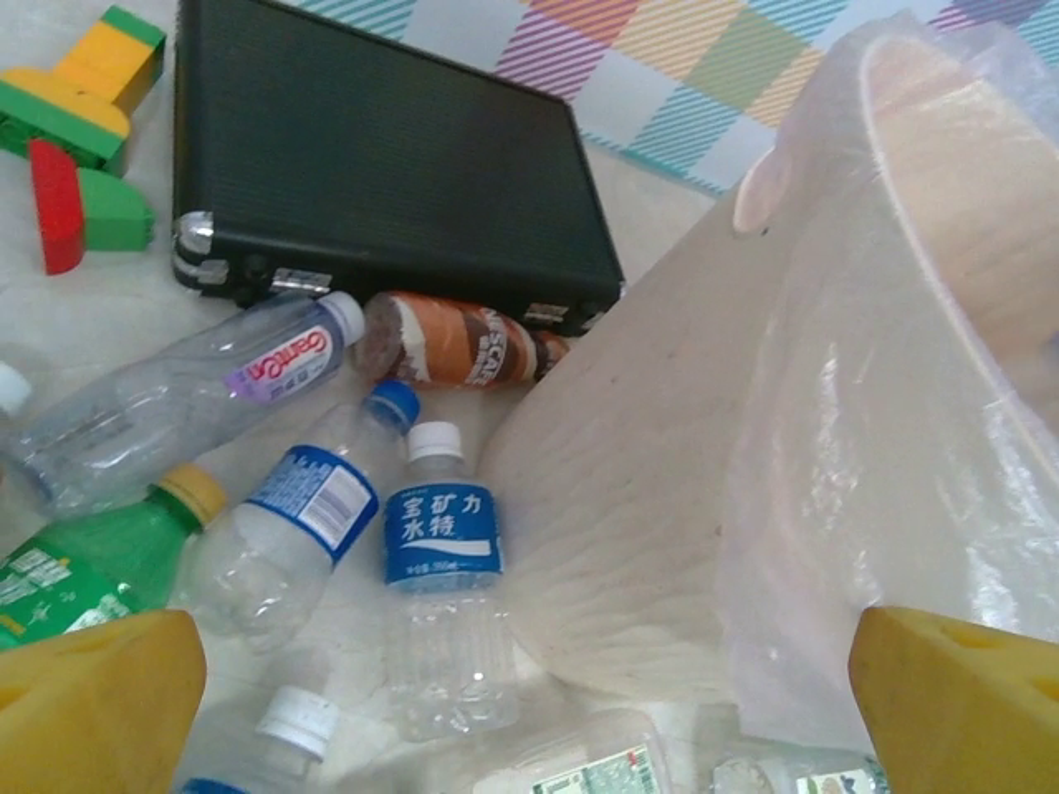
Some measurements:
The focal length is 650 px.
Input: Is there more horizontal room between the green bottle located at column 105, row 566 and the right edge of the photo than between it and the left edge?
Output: Yes
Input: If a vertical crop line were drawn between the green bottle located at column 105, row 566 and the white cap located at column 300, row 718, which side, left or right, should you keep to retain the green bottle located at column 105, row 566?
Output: Left
